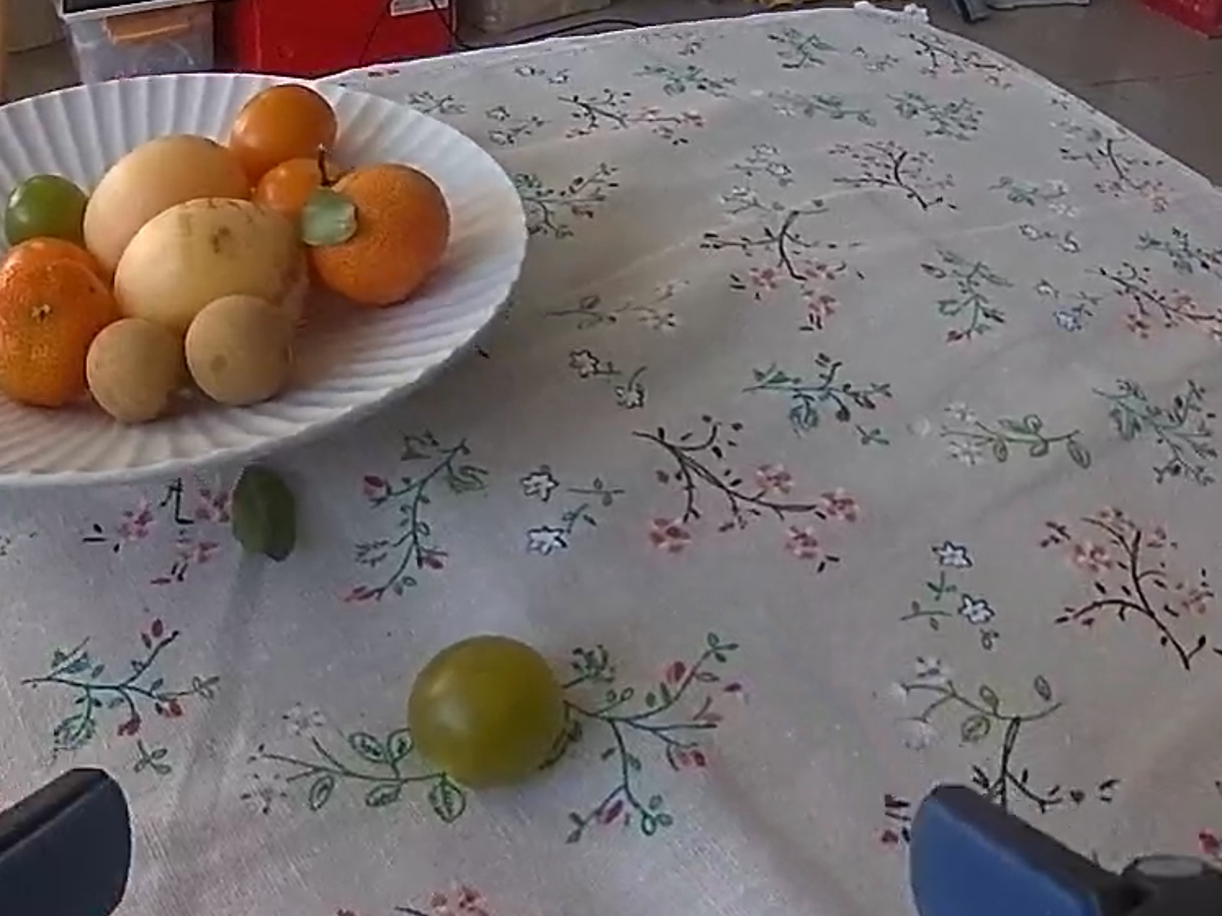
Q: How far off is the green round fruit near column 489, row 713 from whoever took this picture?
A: Approx. 23.0 centimetres
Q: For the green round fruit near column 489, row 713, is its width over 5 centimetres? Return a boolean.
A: False
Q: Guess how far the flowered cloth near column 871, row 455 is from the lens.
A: Approx. 31.4 centimetres
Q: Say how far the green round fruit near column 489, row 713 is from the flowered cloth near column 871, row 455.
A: Approx. 14.0 centimetres
